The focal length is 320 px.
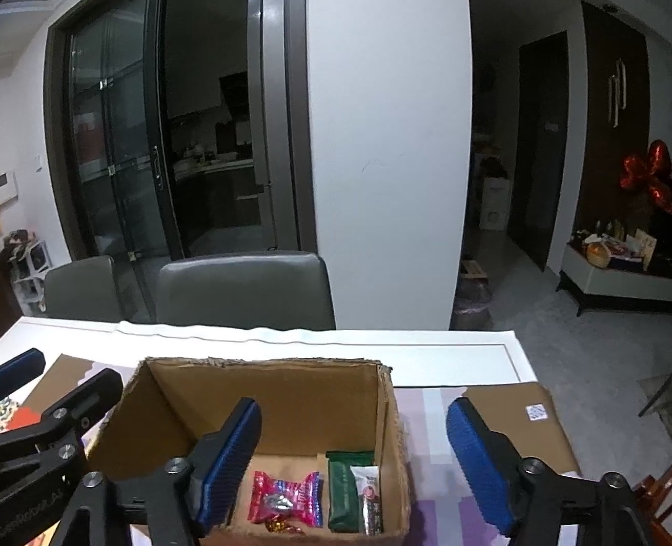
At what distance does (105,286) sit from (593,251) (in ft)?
7.956

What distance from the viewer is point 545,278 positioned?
2.187 meters

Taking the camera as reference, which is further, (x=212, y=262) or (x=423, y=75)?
(x=423, y=75)

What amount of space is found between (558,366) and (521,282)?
0.955 metres

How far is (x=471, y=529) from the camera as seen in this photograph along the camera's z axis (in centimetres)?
21.6

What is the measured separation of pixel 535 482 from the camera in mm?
56

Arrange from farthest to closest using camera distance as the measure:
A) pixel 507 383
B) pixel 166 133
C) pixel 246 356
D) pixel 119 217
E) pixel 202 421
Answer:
pixel 119 217, pixel 166 133, pixel 246 356, pixel 507 383, pixel 202 421

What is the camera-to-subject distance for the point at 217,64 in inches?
106.57

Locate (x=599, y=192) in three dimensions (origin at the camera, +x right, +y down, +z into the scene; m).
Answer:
(1.864, -0.667, 1.637)

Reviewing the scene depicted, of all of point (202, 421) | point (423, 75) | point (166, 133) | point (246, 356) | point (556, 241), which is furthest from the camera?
point (556, 241)

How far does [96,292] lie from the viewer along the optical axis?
2.308ft

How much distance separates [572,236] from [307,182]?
195.5cm

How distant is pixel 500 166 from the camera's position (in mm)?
3004

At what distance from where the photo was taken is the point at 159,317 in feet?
1.970

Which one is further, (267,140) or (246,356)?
(267,140)

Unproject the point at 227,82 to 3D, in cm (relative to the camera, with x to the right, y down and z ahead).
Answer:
(-117.4, -208.8, 283.5)

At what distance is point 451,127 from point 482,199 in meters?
2.333

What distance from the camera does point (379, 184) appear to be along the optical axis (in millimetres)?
1175

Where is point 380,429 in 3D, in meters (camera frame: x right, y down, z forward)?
(0.038, 0.138, 0.254)

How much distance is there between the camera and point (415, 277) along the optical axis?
1.329m

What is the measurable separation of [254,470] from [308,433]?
3.41 inches

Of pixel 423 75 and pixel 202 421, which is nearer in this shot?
pixel 202 421

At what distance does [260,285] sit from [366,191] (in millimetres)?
737
